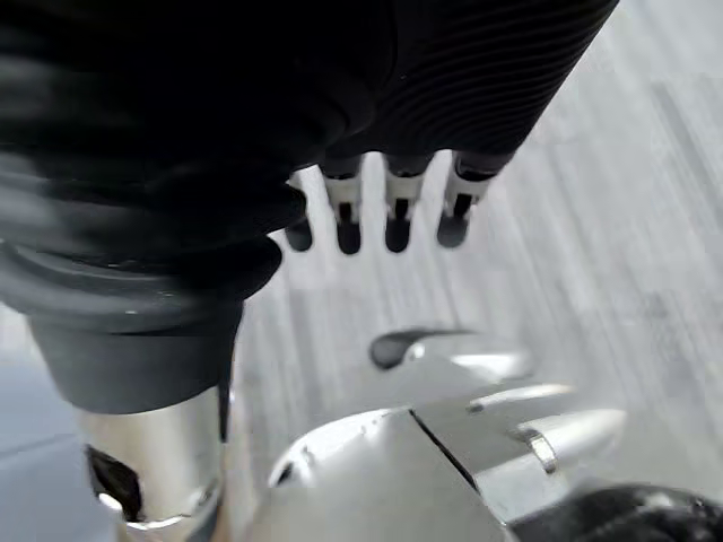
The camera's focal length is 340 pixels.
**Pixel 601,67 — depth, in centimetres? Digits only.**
63.2

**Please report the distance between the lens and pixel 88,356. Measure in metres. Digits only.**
0.071

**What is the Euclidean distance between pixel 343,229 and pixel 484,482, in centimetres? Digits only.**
14.5

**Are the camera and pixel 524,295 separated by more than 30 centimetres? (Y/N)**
Y

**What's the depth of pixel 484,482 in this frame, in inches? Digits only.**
5.7

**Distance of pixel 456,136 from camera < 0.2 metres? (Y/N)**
Y

